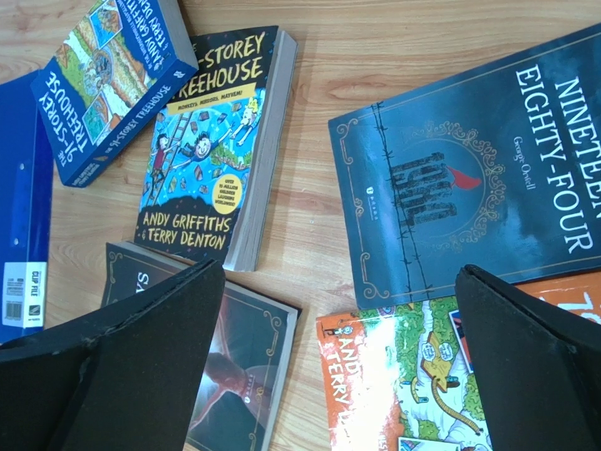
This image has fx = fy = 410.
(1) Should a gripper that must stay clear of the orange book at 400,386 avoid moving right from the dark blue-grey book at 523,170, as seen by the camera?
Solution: No
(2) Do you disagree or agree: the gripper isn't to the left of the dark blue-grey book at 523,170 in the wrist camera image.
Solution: Disagree
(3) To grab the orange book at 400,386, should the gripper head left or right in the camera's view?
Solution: Right
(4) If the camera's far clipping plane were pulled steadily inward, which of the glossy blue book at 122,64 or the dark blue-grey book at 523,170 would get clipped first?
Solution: The glossy blue book
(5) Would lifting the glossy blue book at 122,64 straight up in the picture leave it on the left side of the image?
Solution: Yes
